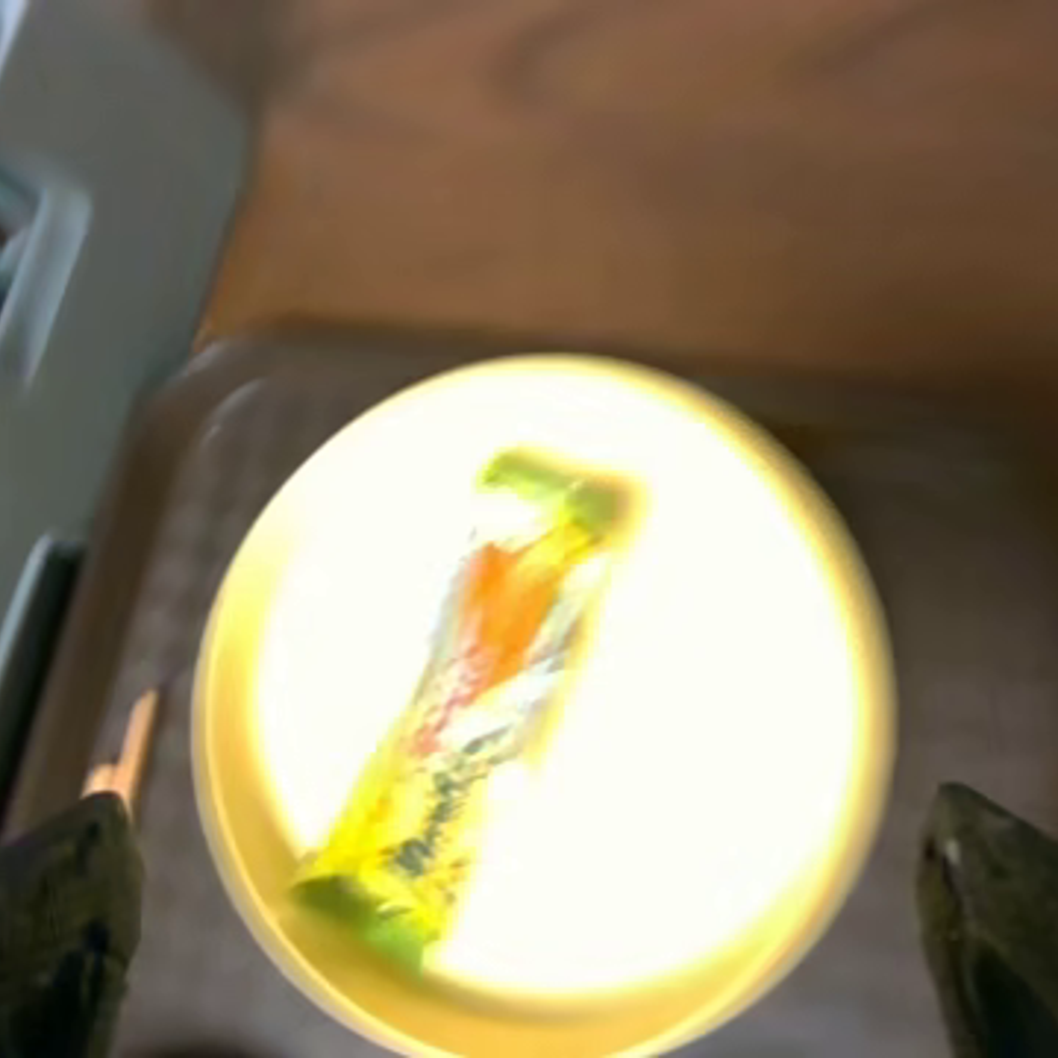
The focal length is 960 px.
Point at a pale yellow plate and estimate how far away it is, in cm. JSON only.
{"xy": [677, 839], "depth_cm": 25.2}
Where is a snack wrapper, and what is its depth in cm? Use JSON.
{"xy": [383, 877], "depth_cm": 26.2}
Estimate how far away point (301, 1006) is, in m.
0.273
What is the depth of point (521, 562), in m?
0.272
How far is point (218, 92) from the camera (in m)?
0.366
